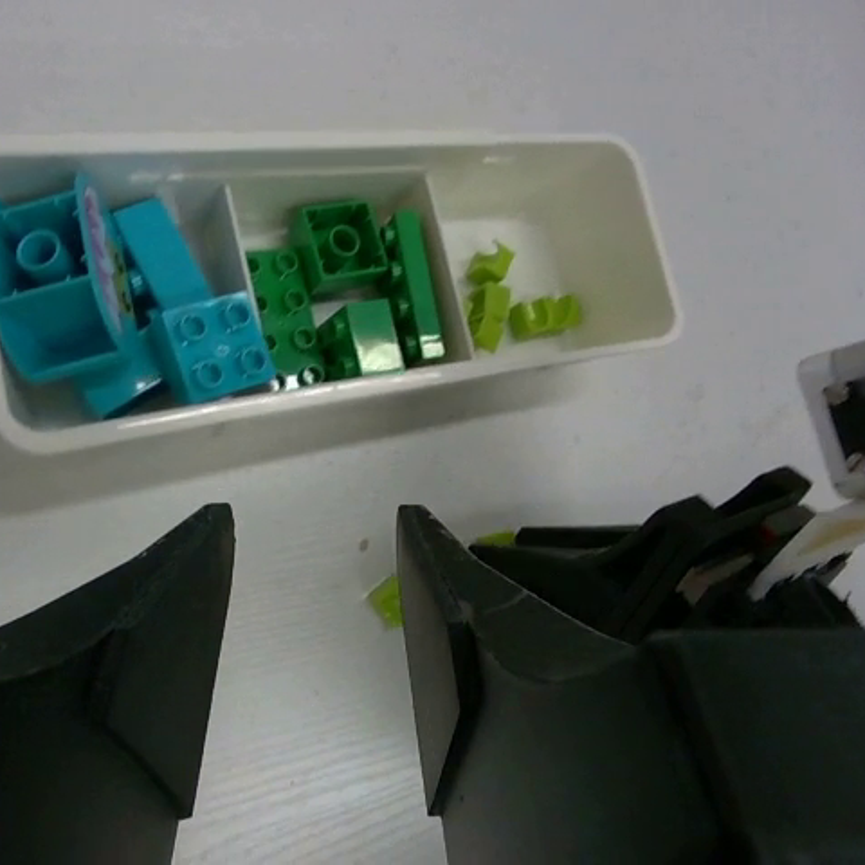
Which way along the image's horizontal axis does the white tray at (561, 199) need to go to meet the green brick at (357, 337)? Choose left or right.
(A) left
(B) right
A
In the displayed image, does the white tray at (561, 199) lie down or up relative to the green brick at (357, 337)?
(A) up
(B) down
A
